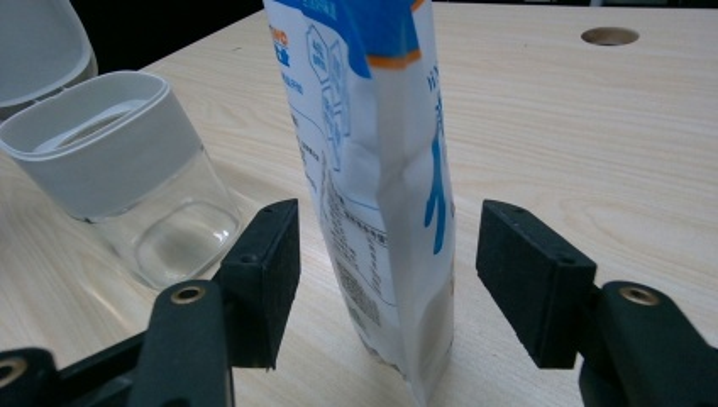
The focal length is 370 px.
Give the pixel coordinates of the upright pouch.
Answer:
(381,168)

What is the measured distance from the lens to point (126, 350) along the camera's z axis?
0.062 m

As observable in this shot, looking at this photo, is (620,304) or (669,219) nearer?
(620,304)

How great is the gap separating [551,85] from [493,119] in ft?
0.240

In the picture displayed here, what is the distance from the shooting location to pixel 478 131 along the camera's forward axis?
28.7cm

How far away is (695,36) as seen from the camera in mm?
341

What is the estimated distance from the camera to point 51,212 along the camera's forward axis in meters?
0.302

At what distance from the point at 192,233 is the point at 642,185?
0.271 metres

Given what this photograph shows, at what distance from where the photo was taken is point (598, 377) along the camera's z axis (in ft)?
0.216

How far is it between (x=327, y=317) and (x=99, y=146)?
5.19 inches

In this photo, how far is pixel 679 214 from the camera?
203 mm

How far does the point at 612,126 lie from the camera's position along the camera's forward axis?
10.47 inches

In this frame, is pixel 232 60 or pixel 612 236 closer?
pixel 612 236

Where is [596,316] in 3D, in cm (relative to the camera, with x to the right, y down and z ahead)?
(4.4, 2.1, 6.7)

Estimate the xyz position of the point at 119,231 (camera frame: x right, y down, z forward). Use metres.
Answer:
(-0.121, 0.014, 0.185)

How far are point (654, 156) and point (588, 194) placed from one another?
0.060 metres

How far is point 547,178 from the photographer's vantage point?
0.238 metres

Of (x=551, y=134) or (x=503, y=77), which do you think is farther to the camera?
(x=503, y=77)
